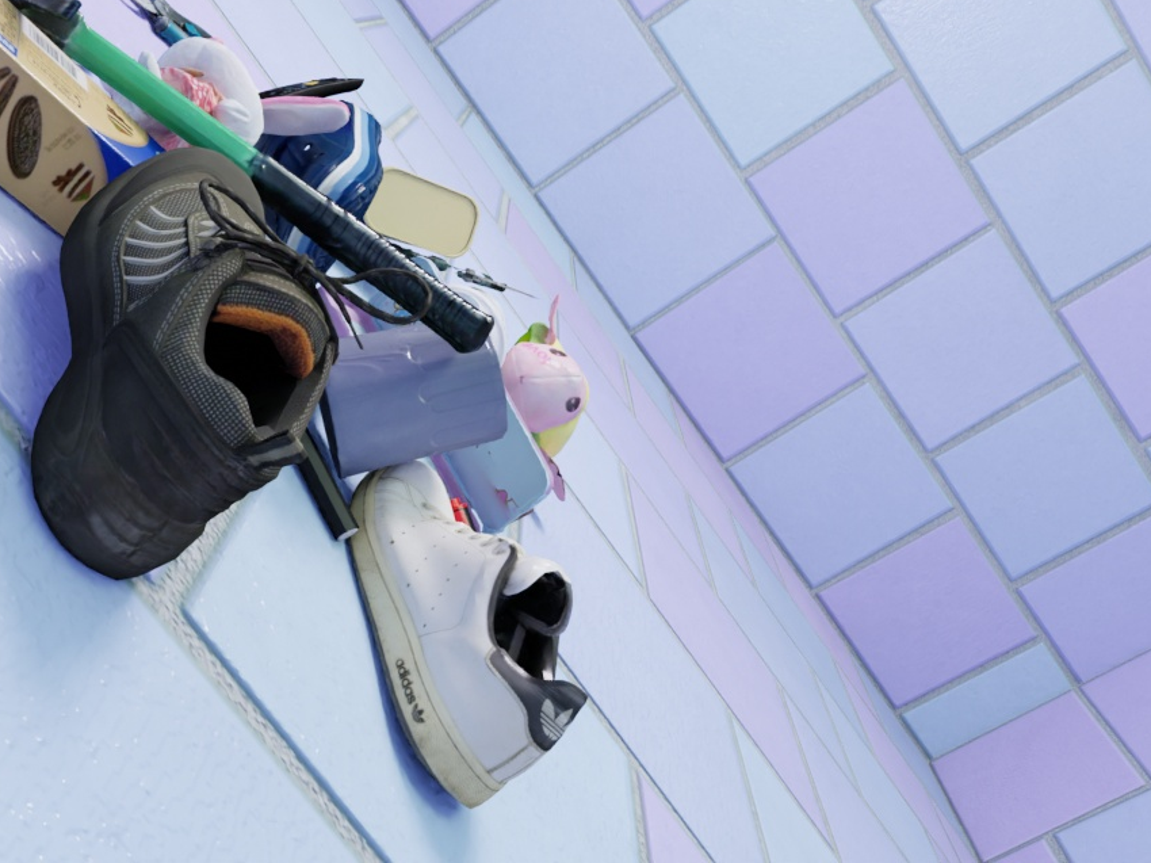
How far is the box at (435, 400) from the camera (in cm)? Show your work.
Edge pixels: (483, 276), (485, 533)
Actual size parallel to the image plane: about 18.4 cm
Size in the image = sqrt((485 - 483)^2 + (533 - 276)^2) = 257 px
Focal length: about 1240 px
Depth = focal length * actual size / size in the image = 1240 * 18.4 / 257 = 88.8 cm
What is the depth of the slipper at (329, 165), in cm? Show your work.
Edge pixels: (321, 97), (322, 270)
Actual size parallel to the image plane: about 13.1 cm
Size in the image = sqrt((322 - 321)^2 + (270 - 97)^2) = 173 px
Depth = focal length * actual size / size in the image = 1240 * 13.1 / 173 = 93.9 cm
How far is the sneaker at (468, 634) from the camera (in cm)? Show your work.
Edge pixels: (396, 465), (490, 799)
Actual size parallel to the image plane: about 19.5 cm
Size in the image = sqrt((490 - 396)^2 + (799 - 465)^2) = 347 px
Depth = focal length * actual size / size in the image = 1240 * 19.5 / 347 = 69.7 cm
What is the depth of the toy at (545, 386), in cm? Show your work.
Edge pixels: (553, 299), (563, 499)
Actual size parallel to the image plane: about 18.4 cm
Size in the image = sqrt((563 - 553)^2 + (499 - 299)^2) = 200 px
Depth = focal length * actual size / size in the image = 1240 * 18.4 / 200 = 114.1 cm
